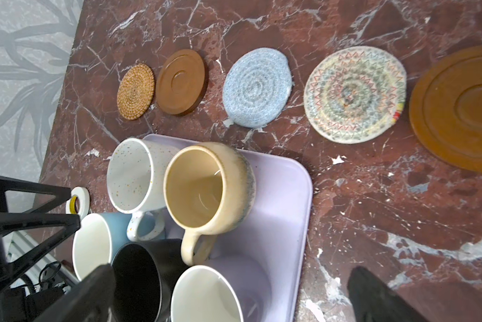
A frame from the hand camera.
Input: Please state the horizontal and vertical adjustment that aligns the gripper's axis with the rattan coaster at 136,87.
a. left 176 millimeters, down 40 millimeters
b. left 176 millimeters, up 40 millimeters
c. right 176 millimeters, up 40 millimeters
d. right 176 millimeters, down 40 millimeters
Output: a
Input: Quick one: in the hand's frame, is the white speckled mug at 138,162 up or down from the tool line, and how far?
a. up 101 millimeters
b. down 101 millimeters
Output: b
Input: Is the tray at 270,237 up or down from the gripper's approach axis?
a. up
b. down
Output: b
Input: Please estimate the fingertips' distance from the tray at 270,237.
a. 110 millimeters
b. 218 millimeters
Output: b
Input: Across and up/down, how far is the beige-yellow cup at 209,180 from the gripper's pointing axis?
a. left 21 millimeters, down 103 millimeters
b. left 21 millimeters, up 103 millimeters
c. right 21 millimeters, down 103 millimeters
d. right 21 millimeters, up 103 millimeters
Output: a
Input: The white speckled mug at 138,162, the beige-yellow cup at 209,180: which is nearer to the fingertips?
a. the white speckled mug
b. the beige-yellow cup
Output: b
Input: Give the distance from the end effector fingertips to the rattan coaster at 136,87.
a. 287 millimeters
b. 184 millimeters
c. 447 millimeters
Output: c
